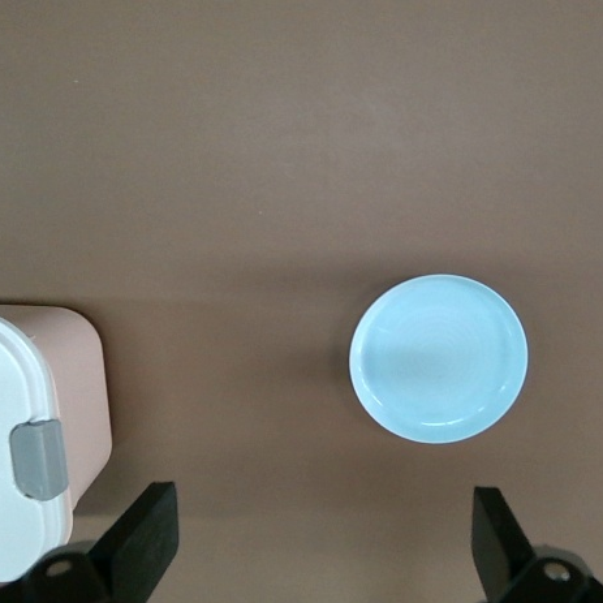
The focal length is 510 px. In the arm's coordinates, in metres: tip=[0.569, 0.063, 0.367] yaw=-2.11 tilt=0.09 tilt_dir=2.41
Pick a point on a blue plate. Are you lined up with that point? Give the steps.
Blue plate: at (439, 345)
Spot straight below the gripper: (354, 298)
Error right in the image ≈ 0.090 m
Error up in the image ≈ -0.052 m
Image right, in the arm's axes = (cos(yaw), sin(yaw)) = (cos(-2.11), sin(-2.11)) = (-0.513, -0.858)
Image up, in the arm's axes = (-sin(yaw), cos(yaw)) = (0.858, -0.513)
Move = error right · image right + error up · image up = 0.090 · (-0.513, -0.858) + (-0.052) · (0.858, -0.513) = (-0.091, -0.051) m
New position = tip + move = (0.569, 0.063) + (-0.091, -0.051) = (0.478, 0.012) m
Length of the move = √((-0.091)² + (-0.051)²) = 0.104 m
Lined up (within 0.02 m)? 0.104 ≥ 0.02, so no
